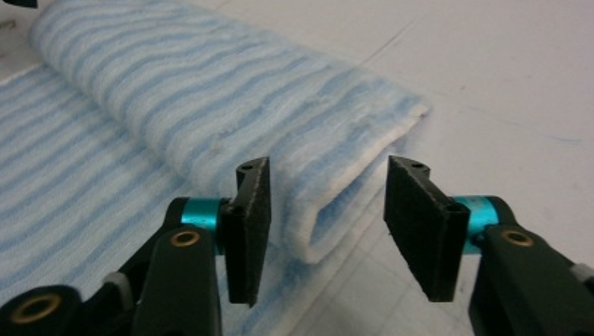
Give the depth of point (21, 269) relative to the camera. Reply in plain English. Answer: Roughly 139 millimeters from the viewpoint.
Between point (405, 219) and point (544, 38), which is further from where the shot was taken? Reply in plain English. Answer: That would be point (544, 38).
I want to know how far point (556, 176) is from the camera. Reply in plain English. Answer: The depth is 146 millimeters.
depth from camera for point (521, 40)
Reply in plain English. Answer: About 209 millimeters.
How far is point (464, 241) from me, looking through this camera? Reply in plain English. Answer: 71 millimeters or so.
